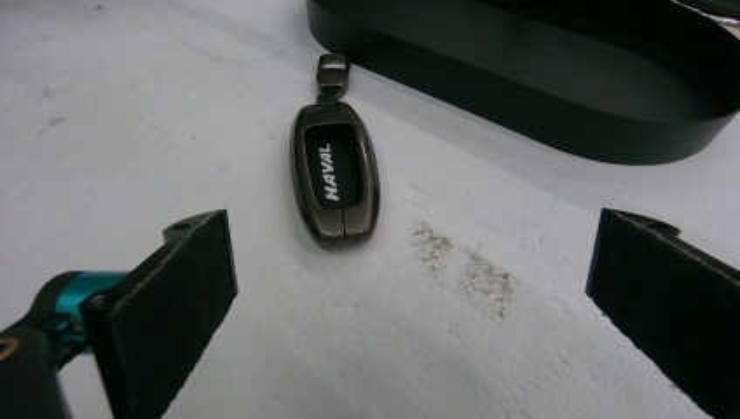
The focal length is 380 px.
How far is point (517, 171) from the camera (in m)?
0.20
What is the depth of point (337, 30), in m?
0.25
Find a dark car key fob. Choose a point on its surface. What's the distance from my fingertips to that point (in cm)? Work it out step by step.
Where the fingertips would meet: at (399, 231), depth ~ 11.2 cm
Dark car key fob: at (332, 156), depth ~ 18.5 cm
Forward = object depth - fingertip depth = 18.5 - 11.2 = 7.3 cm
Right of the fingertips ~ -2.7 cm
Down from the fingertips ~ -3.2 cm
Total distance = sqrt(forward**2 + right**2 + down**2) = sqrt(7.3**2 + (-2.7)**2 + (-3.2)**2) = 8.4 cm
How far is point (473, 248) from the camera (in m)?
0.17
